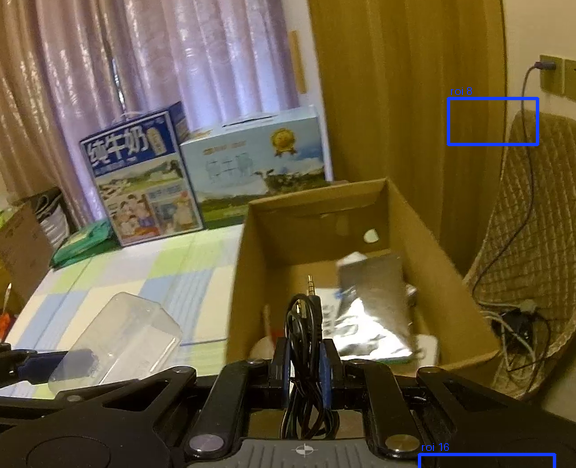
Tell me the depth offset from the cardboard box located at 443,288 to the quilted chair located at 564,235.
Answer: by 0.197 m
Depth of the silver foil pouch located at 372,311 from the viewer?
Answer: Close to 0.350 m.
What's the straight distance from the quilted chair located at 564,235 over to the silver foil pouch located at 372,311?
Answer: Straight line: 0.509 m.
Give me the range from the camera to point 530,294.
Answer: Approximately 0.635 m.
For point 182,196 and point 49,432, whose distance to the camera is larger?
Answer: Point 182,196, I'd say.
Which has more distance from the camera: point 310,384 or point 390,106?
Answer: Point 390,106 is the more distant one.
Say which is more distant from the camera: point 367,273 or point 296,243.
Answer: Point 296,243 is farther.
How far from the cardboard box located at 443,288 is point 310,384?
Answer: Around 0.252 m.
